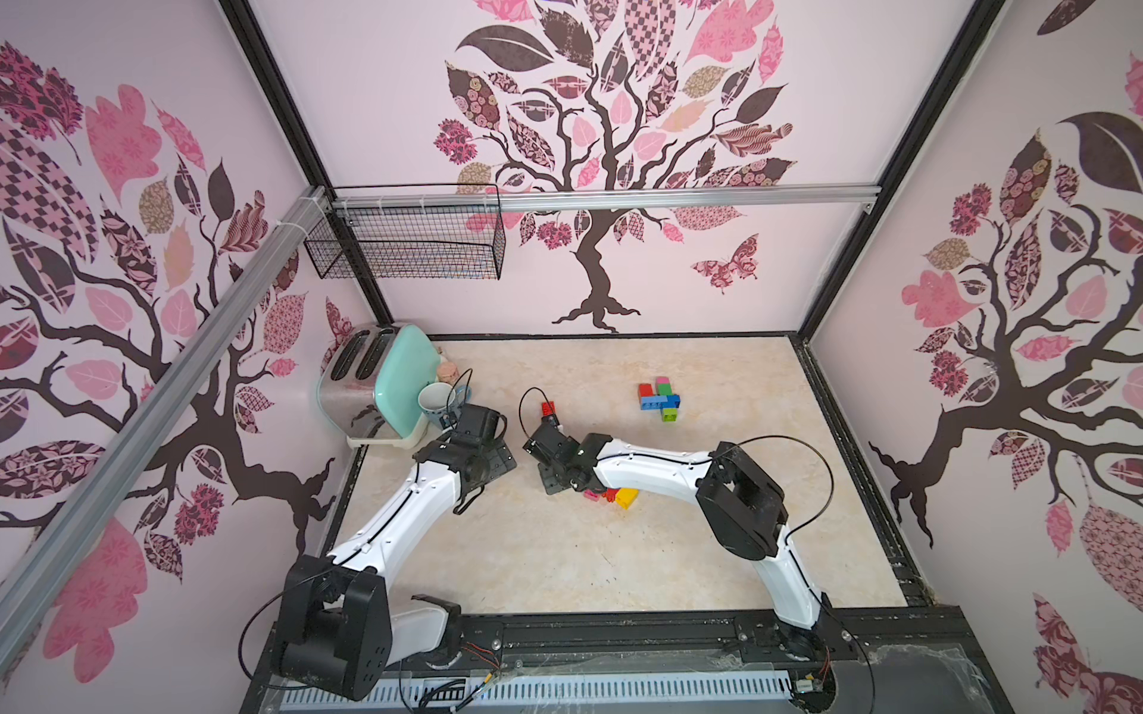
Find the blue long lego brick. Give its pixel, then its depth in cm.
(660, 401), 105.6 cm
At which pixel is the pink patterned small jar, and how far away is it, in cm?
(447, 372), 101.1 cm
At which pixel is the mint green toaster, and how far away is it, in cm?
(370, 381), 89.7 cm
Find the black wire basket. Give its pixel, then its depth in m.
(456, 232), 0.960 m
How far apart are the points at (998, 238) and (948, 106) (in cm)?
28.4
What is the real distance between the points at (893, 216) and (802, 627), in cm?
86.1
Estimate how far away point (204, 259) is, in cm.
64.5
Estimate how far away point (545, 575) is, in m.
0.83
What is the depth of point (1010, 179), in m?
0.68
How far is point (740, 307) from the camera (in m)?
1.23
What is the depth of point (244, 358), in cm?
72.4
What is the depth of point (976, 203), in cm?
74.0
